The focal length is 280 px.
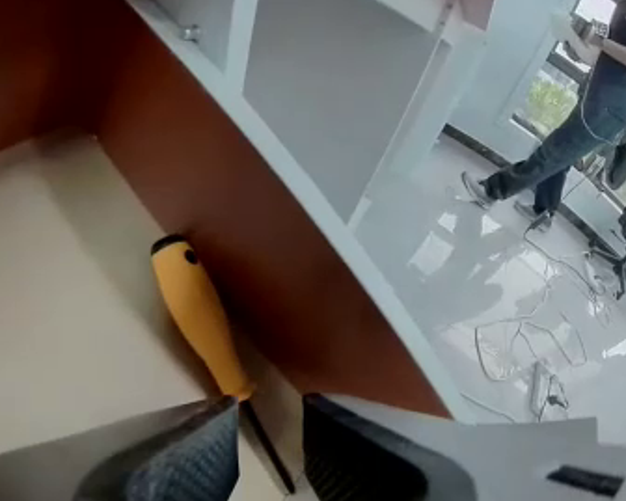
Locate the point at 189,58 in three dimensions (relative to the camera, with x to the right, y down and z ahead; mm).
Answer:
(-42, -69, 83)

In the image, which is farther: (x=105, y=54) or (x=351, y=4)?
(x=351, y=4)

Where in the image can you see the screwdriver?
(200,315)

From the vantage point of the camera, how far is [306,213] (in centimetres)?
9.1

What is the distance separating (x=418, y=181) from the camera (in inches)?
61.42

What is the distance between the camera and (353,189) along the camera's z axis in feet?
2.329

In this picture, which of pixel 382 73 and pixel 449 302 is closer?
pixel 382 73

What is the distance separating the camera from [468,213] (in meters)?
1.515

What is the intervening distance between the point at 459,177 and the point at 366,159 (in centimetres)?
152.1

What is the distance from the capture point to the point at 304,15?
0.511 metres

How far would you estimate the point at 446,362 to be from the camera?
2.605ft

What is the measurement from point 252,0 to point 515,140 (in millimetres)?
3014

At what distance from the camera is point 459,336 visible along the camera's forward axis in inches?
34.72

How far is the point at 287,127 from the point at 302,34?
0.228 m

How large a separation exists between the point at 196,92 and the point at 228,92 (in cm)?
1.1

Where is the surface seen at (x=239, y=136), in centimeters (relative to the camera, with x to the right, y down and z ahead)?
(-2.4, -3.8, 8.8)

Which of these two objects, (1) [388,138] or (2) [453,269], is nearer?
(1) [388,138]

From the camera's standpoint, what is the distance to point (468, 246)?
1.275 meters
